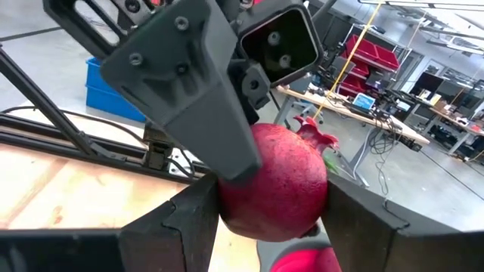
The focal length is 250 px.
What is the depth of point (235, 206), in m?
0.09
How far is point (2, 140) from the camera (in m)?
0.49
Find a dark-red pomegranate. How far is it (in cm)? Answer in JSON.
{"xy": [271, 207], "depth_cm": 8.5}
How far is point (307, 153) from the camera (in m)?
0.09
